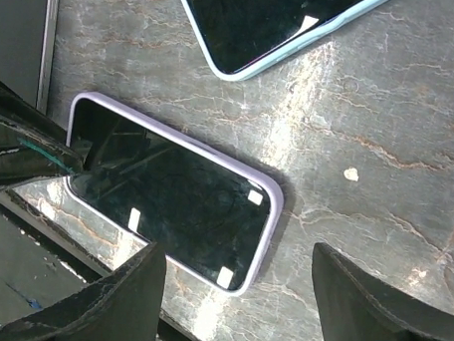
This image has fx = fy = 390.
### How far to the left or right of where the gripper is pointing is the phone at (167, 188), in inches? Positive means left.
1.7

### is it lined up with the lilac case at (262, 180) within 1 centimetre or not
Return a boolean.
false

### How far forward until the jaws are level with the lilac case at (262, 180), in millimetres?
55

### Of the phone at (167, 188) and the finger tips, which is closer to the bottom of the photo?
the finger tips

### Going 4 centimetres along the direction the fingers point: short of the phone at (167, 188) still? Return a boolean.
true

